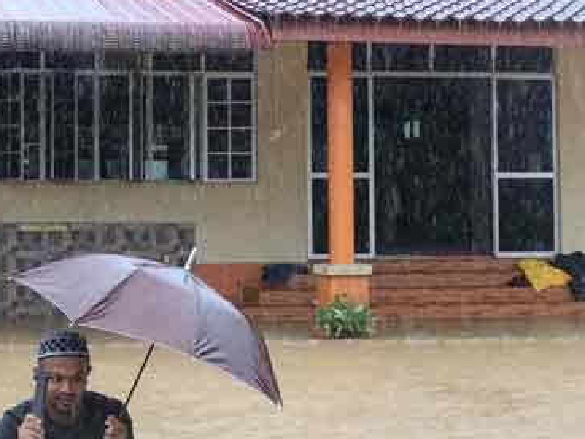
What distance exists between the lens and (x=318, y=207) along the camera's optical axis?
53.1ft

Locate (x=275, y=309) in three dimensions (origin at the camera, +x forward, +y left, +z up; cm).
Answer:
(1523, 19, -100)

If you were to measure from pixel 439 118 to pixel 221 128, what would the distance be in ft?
9.28

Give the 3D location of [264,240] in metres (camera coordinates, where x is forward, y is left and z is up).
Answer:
(15.92, 0.33, -0.25)

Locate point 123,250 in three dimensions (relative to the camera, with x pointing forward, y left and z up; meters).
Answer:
(15.37, 1.93, -0.36)

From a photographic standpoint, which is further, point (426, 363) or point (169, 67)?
point (169, 67)

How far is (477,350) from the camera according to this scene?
1280 cm

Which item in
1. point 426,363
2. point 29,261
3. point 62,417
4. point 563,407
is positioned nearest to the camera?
point 62,417

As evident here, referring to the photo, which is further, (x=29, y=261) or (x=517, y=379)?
(x=29, y=261)

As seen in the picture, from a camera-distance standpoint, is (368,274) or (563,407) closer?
(563,407)

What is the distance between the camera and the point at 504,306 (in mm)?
15906

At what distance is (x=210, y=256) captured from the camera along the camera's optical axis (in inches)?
615

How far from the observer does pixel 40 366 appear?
16.5 feet

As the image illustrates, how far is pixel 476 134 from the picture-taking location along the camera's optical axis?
55.7 feet

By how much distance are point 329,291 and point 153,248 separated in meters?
2.46

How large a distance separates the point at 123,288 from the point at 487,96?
497 inches

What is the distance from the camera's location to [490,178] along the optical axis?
55.2 feet

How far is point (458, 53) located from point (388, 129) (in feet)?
4.15

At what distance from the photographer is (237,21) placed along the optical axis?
42.1 feet

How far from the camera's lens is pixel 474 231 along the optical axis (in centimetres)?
1701

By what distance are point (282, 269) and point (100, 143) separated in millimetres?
2546

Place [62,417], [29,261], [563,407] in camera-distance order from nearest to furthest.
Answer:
[62,417], [563,407], [29,261]

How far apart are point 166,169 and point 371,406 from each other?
6572 millimetres
